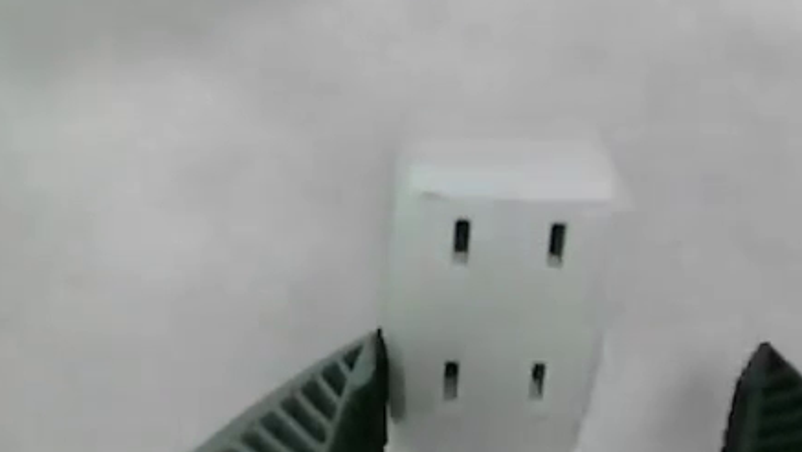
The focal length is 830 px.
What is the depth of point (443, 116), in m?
0.119
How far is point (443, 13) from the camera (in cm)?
11.3
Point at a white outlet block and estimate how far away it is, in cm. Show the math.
Location: (498, 305)
Edges: (383, 292), (606, 317)
Span in the image = √((606 - 383)² + (317 - 292)²) = 224 px
Physical span ≈ 3.1 cm
Depth = focal length · physical span / span in the image = 830 · 3.1 / 224 = 11.5 cm
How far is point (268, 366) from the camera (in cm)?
13.8
